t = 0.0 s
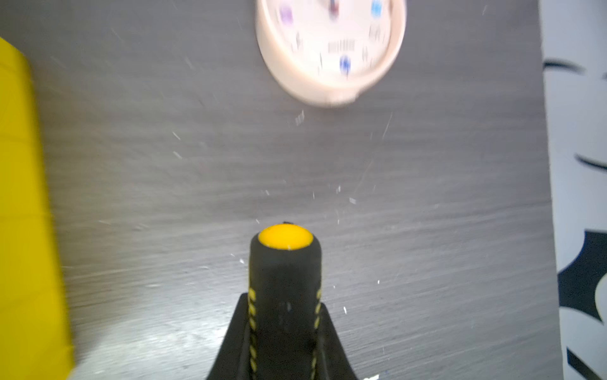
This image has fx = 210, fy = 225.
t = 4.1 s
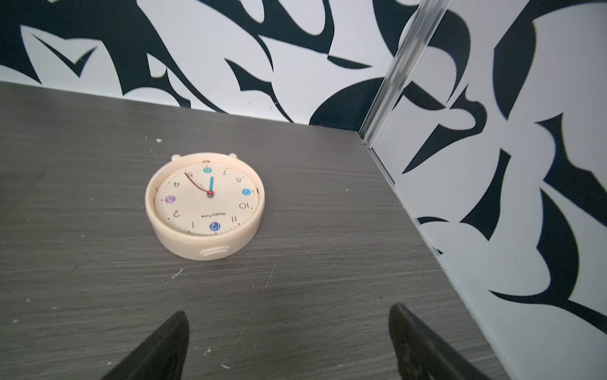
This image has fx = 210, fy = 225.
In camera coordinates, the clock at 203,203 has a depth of 226 mm.
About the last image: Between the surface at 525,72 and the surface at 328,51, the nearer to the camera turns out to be the surface at 525,72.
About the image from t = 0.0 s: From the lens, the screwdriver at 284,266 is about 63 mm away.
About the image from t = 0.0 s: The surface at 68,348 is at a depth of 148 mm.
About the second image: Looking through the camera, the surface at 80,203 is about 229 mm away.
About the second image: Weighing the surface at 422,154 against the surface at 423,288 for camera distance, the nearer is the surface at 423,288.
